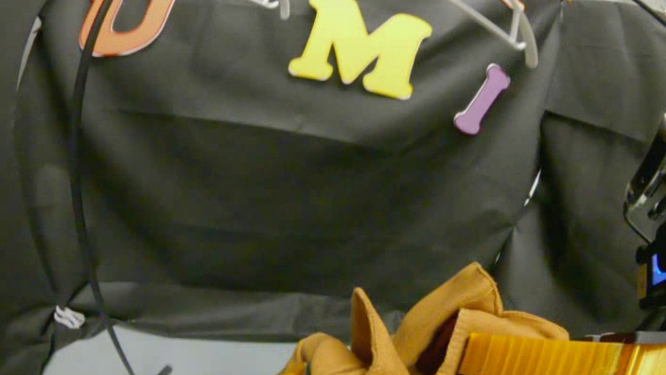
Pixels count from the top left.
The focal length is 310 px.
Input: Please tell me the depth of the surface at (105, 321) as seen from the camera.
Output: 42.3 cm, roughly.
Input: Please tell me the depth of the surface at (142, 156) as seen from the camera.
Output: 67.9 cm, roughly.
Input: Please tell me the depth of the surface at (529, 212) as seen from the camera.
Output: 91.7 cm, roughly.
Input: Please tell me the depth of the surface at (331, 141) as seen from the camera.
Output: 75.9 cm, roughly.
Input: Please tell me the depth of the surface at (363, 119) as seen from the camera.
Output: 75.3 cm, roughly.
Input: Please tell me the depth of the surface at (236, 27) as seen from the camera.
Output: 61.2 cm, roughly.
